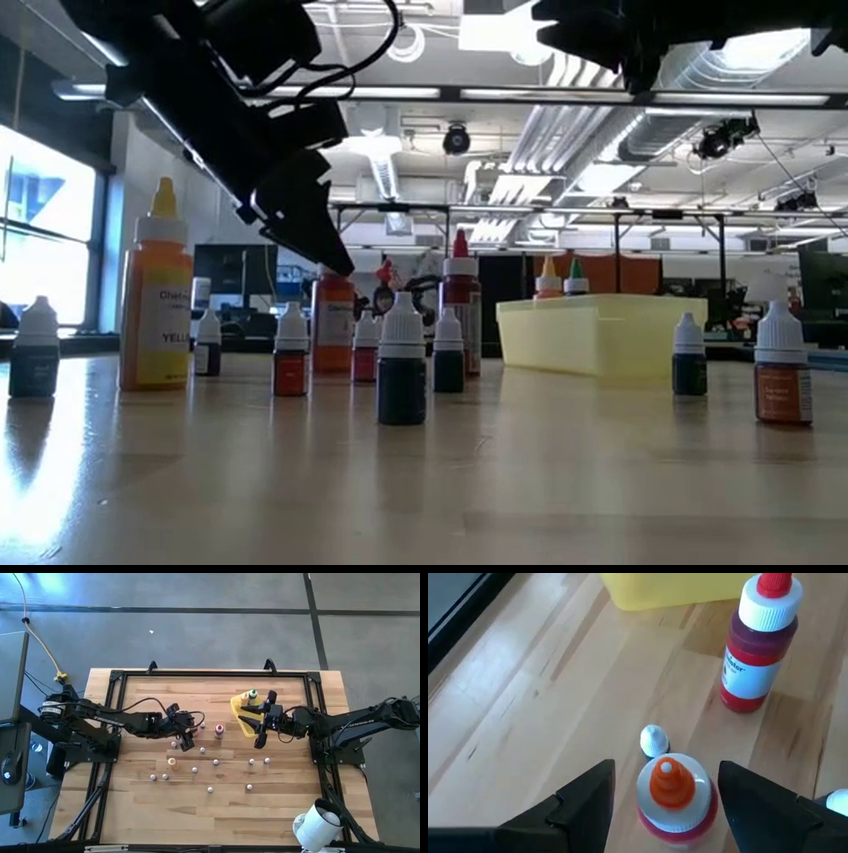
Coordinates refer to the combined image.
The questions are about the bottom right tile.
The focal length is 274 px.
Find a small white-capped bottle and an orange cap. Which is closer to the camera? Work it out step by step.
Small white-capped bottle: pixel (653, 738), depth ≈ 17.1 cm
Orange cap: pixel (668, 794), depth ≈ 10.3 cm
Depths: 10.3 < 17.1
Answer: orange cap
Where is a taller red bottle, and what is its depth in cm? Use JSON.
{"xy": [755, 646], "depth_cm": 14.5}
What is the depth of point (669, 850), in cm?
17.7
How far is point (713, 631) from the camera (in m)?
0.249
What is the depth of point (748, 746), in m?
0.198
